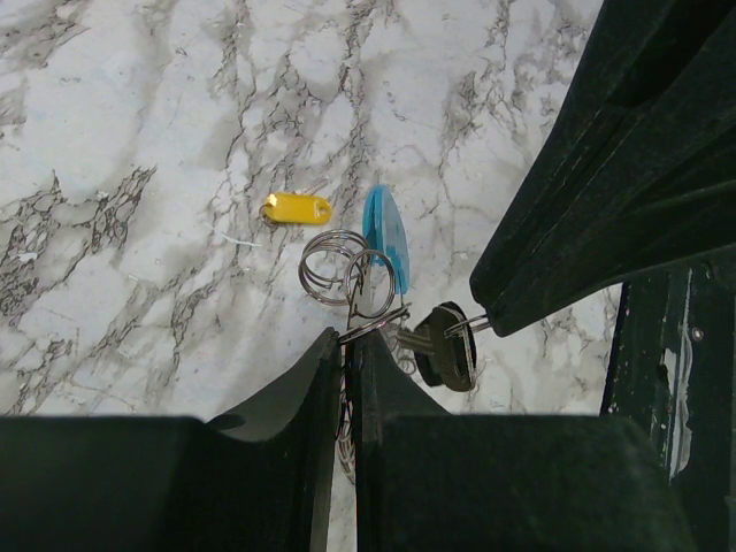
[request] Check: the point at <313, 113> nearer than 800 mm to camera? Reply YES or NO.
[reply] YES.
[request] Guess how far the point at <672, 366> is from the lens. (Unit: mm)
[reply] 391 mm.
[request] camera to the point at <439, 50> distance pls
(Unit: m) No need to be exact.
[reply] 0.43 m.
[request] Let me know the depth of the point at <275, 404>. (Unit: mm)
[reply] 84 mm.
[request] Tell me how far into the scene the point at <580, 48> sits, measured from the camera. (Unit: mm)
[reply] 504 mm.
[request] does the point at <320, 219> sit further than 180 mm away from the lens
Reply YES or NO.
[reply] YES.
